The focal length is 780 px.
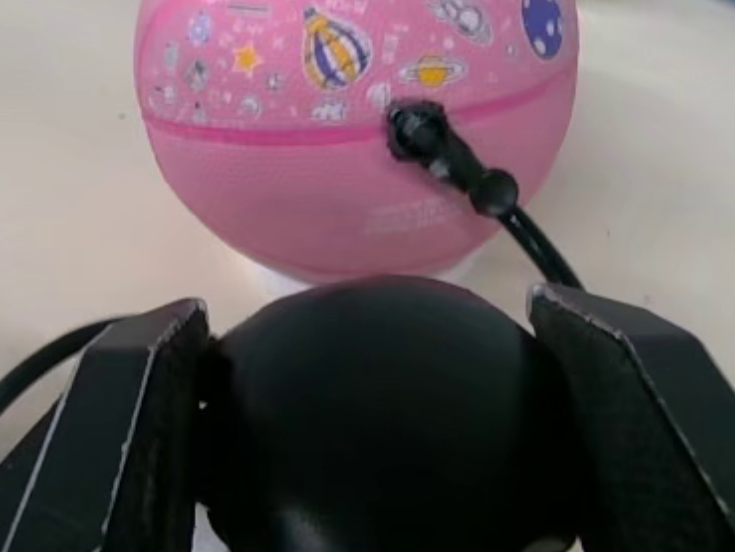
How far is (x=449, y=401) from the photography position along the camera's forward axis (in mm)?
81

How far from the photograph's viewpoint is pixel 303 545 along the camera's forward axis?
0.235ft

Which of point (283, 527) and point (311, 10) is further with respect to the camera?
point (311, 10)

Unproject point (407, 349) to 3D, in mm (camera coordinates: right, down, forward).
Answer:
(4, 8, 85)

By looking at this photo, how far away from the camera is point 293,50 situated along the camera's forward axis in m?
0.251

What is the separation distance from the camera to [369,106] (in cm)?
25.4

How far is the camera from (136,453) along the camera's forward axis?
0.064 metres

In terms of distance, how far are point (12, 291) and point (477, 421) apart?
0.322m

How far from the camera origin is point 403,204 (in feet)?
0.900

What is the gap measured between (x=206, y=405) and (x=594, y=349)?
0.043 m

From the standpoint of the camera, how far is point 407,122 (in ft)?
0.791

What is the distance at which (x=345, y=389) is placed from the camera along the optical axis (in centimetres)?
8.1

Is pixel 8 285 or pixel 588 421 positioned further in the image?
pixel 8 285

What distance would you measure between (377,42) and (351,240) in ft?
0.234

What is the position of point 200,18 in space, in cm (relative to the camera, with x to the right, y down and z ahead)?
(-5.8, -8.9, 26.2)

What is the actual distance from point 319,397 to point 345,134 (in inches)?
7.32

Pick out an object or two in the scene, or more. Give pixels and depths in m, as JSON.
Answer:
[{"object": "black handle", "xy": [381, 439], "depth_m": 0.077}]
